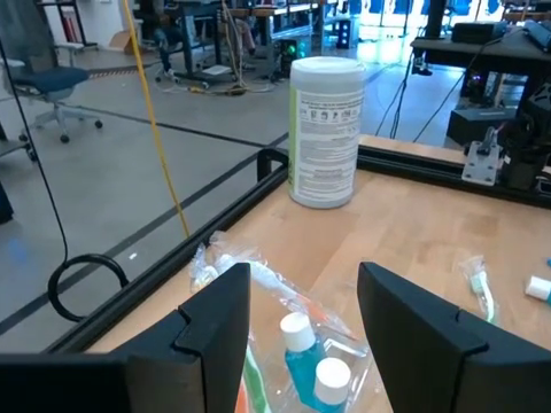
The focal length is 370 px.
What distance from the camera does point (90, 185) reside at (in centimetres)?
248.4

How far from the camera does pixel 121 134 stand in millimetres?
3277

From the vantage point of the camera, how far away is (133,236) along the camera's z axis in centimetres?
197.2

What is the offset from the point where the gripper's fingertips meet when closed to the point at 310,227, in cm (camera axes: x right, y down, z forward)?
(4.3, 1.1, 44.2)

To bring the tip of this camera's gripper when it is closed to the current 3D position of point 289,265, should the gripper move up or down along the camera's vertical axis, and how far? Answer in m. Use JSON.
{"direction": "down", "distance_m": 0.056}

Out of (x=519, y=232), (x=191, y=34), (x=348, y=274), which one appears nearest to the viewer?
(x=348, y=274)

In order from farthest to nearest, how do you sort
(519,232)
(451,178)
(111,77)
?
(111,77)
(451,178)
(519,232)

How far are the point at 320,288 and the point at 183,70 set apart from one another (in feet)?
16.469

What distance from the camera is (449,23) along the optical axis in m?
1.164

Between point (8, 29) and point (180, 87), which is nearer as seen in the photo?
point (8, 29)

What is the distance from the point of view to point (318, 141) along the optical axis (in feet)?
1.760

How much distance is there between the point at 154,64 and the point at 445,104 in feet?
12.654

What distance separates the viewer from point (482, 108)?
3.103m

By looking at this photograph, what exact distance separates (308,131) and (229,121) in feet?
10.217

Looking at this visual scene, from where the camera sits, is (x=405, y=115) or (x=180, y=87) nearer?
(x=405, y=115)

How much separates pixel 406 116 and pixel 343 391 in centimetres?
350.3

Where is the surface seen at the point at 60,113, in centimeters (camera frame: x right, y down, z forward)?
(-197.0, -85.6, 334.6)

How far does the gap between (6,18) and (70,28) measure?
3240 millimetres

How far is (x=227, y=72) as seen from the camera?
4674 millimetres

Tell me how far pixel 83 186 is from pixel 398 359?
273.7 centimetres

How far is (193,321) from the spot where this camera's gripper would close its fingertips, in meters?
0.047

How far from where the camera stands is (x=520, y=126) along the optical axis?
564 millimetres

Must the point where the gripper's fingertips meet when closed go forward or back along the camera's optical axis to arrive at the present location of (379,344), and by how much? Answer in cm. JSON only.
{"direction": "back", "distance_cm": 1.9}

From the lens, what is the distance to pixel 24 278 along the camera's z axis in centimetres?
171.5

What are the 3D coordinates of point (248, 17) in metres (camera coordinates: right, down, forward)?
(-0.335, -2.328, 4.580)

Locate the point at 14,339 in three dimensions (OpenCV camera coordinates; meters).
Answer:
(-1.024, 0.520, 1.417)

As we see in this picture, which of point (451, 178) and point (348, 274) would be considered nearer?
point (348, 274)
